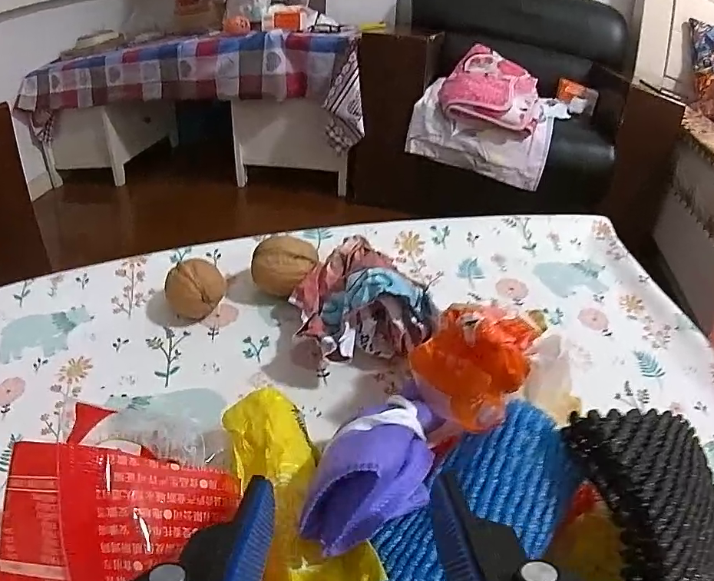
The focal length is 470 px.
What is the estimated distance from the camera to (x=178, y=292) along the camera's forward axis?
0.24 m

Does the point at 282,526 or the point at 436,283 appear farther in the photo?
the point at 436,283

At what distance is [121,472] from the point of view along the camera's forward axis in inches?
4.12

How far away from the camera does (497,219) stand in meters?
0.35

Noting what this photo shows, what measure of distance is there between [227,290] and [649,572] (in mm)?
254

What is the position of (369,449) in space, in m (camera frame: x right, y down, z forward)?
(0.004, 0.046, 0.133)

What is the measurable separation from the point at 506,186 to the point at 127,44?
145.3cm

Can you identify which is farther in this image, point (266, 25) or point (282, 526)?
point (266, 25)

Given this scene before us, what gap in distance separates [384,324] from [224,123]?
1.93 metres

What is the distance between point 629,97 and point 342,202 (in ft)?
3.01

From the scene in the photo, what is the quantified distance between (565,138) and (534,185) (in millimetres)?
165

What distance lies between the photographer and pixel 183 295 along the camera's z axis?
0.799 feet

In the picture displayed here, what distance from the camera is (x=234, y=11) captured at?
1379mm

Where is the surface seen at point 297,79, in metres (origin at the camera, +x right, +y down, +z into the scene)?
(-0.171, -0.628, 1.294)

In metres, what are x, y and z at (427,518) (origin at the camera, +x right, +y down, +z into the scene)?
(0.023, 0.074, 0.141)

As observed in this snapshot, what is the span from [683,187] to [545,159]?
0.41 meters

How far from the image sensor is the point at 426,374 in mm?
181

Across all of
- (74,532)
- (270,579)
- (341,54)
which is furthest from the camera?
(341,54)

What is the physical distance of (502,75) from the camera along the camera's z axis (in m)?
1.28

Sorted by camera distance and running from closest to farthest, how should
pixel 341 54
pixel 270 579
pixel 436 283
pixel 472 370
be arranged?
pixel 270 579, pixel 472 370, pixel 436 283, pixel 341 54

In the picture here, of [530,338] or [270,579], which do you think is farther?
[530,338]

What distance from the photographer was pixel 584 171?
1.16 metres

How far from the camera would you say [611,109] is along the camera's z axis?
117.6cm
